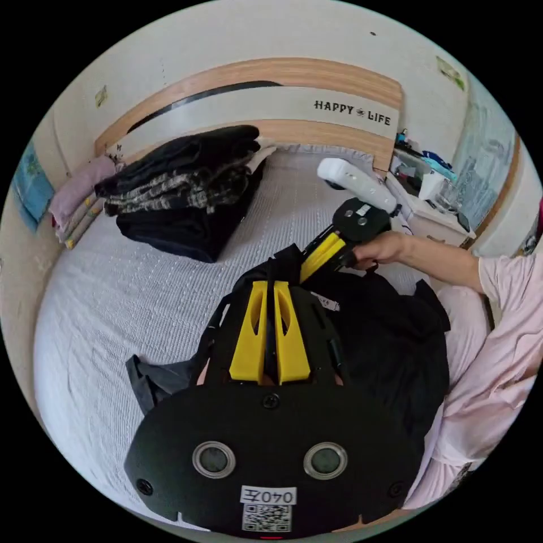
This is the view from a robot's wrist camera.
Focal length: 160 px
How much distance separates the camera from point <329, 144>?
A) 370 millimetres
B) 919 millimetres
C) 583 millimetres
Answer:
C
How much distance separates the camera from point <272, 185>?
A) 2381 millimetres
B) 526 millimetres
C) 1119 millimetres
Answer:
B
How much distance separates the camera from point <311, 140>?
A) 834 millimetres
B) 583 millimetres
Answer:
B
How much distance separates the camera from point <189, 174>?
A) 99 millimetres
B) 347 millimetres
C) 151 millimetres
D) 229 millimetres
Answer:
D
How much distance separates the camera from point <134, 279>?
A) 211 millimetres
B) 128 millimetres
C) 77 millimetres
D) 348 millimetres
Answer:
D
